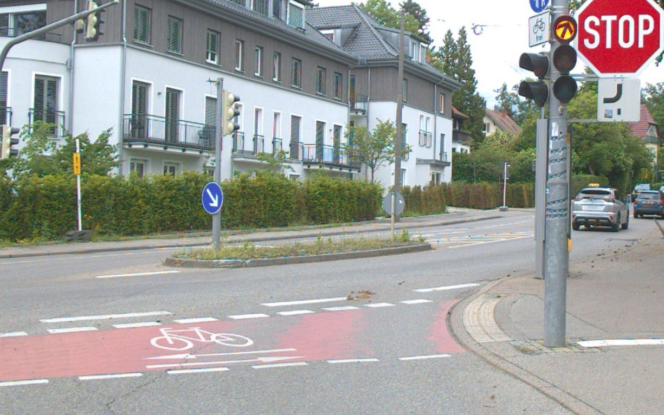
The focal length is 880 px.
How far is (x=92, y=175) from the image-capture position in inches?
1301

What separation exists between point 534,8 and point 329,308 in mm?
4628

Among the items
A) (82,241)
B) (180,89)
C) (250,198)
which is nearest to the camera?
(82,241)

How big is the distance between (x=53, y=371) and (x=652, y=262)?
13318 millimetres

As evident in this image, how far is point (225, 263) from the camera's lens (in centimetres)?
1684

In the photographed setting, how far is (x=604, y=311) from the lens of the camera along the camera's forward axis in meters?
11.0

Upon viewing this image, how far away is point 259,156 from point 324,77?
505 inches

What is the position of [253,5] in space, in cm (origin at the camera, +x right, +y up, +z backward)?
(-407, 1003, -4579)

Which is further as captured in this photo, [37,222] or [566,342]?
[37,222]

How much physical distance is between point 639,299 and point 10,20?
110 ft

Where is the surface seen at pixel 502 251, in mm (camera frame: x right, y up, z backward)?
(4262, -1057, -21600)

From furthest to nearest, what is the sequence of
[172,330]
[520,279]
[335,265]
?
[335,265] > [520,279] > [172,330]

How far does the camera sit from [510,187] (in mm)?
62728

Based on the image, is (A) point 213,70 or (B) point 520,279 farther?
(A) point 213,70

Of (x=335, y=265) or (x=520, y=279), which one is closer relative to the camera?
(x=520, y=279)

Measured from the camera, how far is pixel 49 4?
124ft

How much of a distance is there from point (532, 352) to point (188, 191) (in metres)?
23.6

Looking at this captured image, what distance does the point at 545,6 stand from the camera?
9054 mm

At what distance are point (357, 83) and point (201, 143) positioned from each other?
21.5 meters

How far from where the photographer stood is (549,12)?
28.7 ft

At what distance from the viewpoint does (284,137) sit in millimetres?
47215

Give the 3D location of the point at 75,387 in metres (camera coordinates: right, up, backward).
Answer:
(-1.95, -1.31, -6.94)

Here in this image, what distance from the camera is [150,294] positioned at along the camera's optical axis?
1295cm
